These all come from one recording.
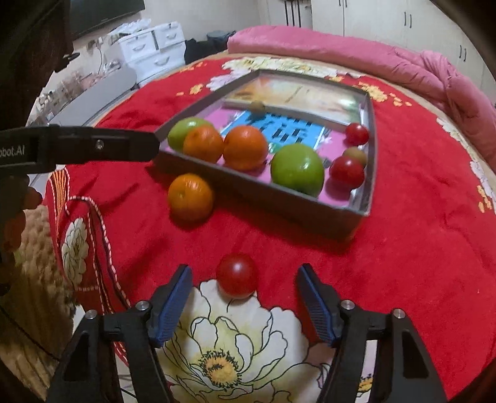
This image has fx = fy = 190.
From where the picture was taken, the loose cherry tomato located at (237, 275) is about 0.116 m away.
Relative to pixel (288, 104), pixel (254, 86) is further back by 0.055 m.
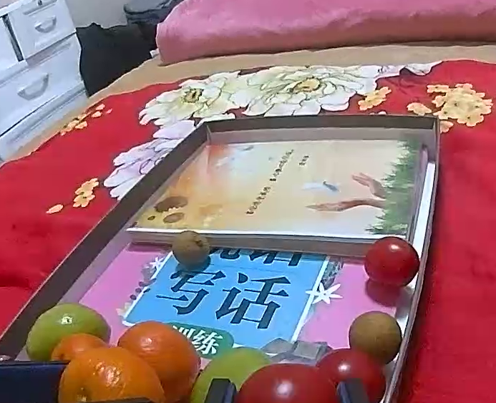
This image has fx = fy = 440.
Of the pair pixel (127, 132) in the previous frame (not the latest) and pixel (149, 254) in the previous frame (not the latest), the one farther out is pixel (149, 254) in the previous frame (not the latest).
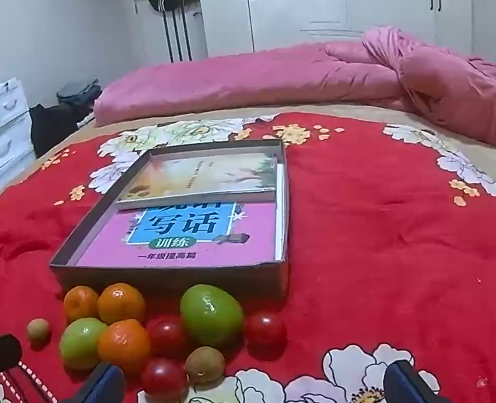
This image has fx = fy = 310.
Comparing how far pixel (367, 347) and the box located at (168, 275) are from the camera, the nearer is pixel (367, 347).
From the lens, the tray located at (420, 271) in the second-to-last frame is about 0.203 m away.
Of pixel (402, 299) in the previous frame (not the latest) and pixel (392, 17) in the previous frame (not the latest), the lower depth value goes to pixel (402, 299) in the previous frame (not the latest).
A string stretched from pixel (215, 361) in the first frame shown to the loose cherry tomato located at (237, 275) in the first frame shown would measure 0.064 m.
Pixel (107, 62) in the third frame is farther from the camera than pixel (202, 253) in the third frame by 2.416 m.
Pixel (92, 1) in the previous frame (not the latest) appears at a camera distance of 2.065 m.
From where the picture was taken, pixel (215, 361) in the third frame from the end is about 0.100 m away.
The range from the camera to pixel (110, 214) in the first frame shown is 0.173 m.
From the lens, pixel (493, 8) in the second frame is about 0.562 m away.
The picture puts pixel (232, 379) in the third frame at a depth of 0.184 m.
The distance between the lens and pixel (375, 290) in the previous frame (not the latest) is 0.232 m.
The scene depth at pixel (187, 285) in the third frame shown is 0.242 m.
